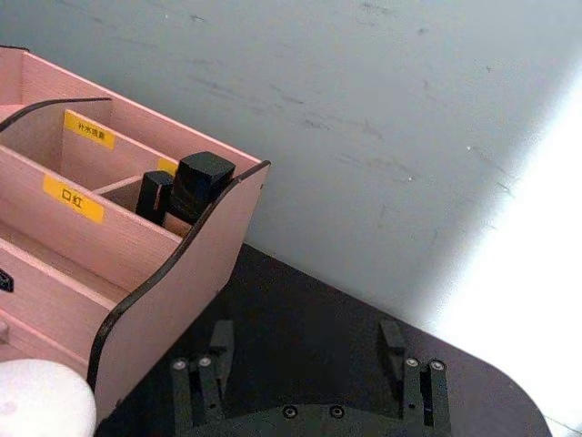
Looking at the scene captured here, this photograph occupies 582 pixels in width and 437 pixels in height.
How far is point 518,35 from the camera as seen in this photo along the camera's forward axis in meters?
0.311

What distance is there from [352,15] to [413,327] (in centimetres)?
34.1

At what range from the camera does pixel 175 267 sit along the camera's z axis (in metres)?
0.214

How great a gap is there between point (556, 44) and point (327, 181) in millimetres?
238

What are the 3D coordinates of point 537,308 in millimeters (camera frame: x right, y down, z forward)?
(276, 99, 393)

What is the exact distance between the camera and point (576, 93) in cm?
31.5

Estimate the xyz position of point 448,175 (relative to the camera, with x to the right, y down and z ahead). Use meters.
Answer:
(0.165, -0.045, 0.369)

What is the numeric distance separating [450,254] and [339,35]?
26.0 cm

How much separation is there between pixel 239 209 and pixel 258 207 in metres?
0.154

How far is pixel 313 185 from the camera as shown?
0.413 m

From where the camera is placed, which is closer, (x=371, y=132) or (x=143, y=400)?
(x=143, y=400)

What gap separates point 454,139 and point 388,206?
94 millimetres

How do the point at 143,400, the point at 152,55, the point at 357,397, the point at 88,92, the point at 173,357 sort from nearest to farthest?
the point at 143,400 < the point at 173,357 < the point at 357,397 < the point at 88,92 < the point at 152,55

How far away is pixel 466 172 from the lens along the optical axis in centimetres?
36.3

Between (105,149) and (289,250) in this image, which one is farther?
(289,250)

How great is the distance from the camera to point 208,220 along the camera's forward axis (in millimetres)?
232

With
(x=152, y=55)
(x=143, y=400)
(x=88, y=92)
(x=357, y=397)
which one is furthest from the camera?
(x=152, y=55)

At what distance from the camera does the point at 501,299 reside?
40.0 centimetres

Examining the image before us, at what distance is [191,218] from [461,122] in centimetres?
27.4

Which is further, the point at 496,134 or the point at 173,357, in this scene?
the point at 496,134

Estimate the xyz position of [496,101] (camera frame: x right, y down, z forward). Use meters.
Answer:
(0.195, -0.110, 0.333)

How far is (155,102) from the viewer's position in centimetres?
43.2

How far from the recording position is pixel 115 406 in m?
0.224
